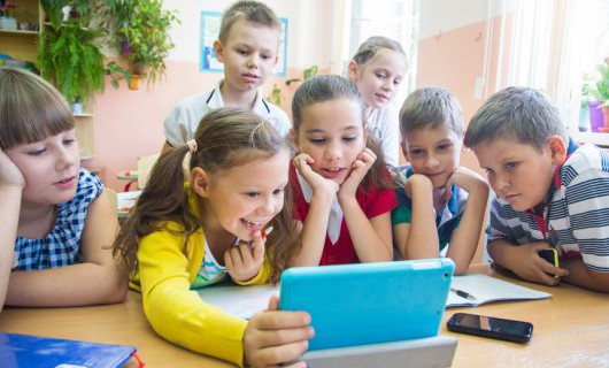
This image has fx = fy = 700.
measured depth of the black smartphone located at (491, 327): 936mm
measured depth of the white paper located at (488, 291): 1100mm
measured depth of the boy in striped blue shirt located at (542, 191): 1174mm
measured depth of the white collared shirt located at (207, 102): 1696mm
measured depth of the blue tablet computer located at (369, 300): 784mm
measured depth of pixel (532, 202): 1182mm
